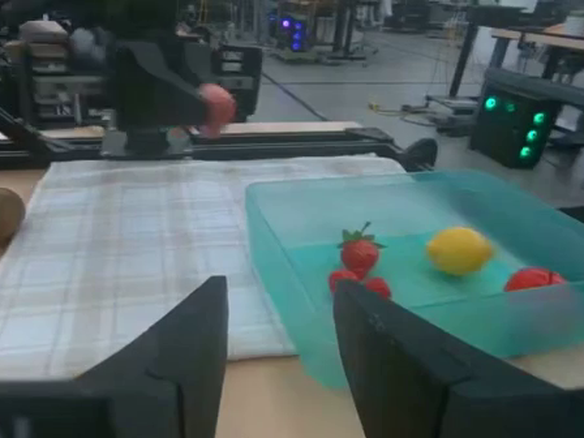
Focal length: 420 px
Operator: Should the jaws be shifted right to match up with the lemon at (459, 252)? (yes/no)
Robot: yes
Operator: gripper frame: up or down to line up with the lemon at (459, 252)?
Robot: down
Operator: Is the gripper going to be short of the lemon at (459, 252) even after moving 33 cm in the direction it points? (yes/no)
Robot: no
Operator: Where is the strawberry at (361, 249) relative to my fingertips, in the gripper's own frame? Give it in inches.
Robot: right by 3.8 in, down by 3.5 in, forward by 9.7 in
